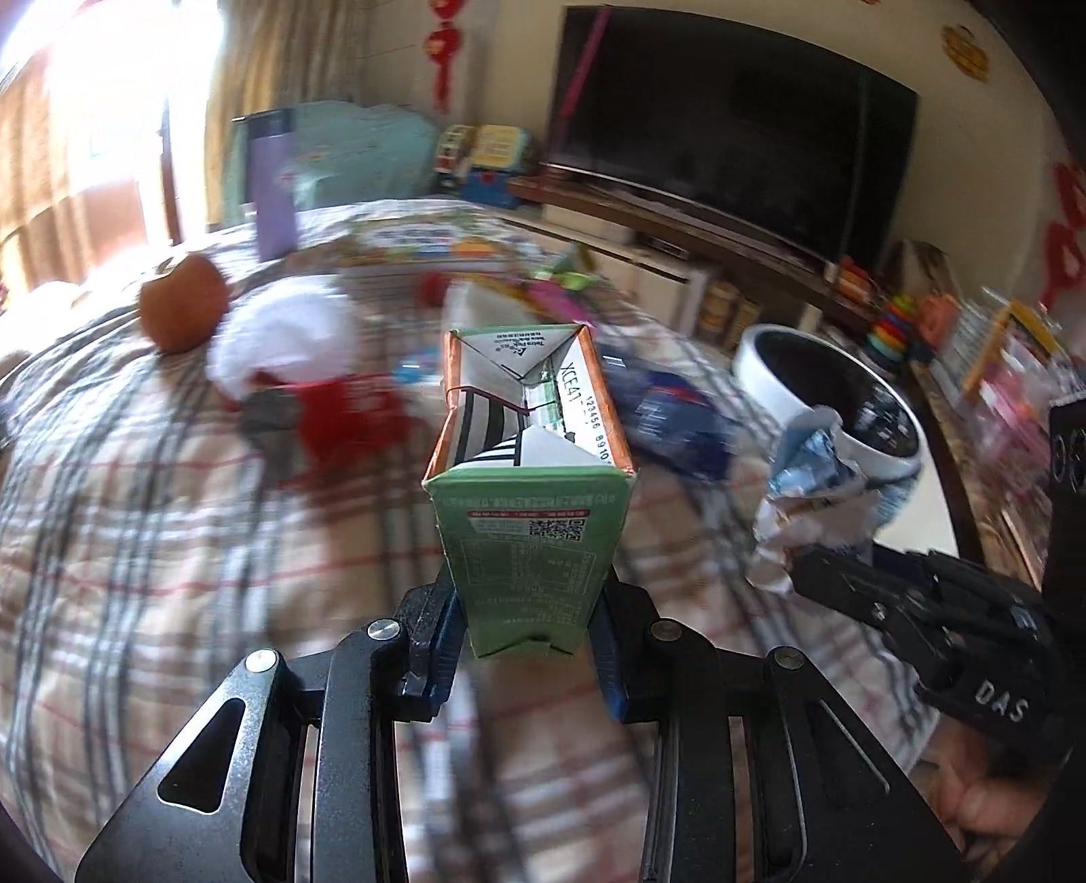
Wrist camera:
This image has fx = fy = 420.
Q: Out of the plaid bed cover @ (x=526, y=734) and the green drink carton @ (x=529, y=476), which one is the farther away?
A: the plaid bed cover
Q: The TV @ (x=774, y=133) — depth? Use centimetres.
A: approximately 79 centimetres
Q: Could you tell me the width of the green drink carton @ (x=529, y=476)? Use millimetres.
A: approximately 33 millimetres
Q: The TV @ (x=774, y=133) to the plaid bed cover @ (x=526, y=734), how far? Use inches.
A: approximately 56 inches
